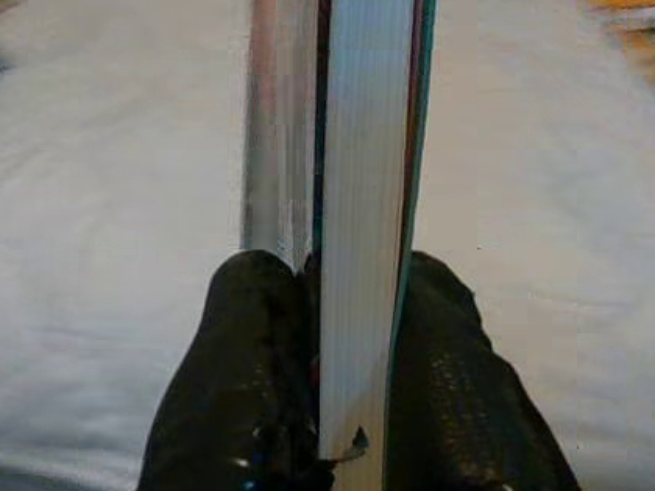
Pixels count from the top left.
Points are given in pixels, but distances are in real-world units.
Query: I'd like to know the distance between the point at 3,460 and the point at 8,377. Tell me briefly.
Result: roughly 5.2 cm
Query: Give me the depth of the point at 106,74. Tell me briefly.
Result: Around 62.3 cm.
Query: Find the depth of the point at 481,353. Tell me briefly.
Result: About 6.8 cm.
Query: camera-to-point at 465,175 minus camera-to-point at 75,270? Tell me briefly.
Result: About 7.4 cm.
Query: Please tell me the depth of the point at 3,460 as seen from the camera. Answer in a sentence.
Result: It's about 37.7 cm away.
Query: Please tell me the depth of the point at 119,267 as seen from the camera. Tell me briefly.
Result: Close to 40.2 cm.
Query: Check: the point at 8,377 nearer than 70 cm to camera? (Y/N)
Result: Y
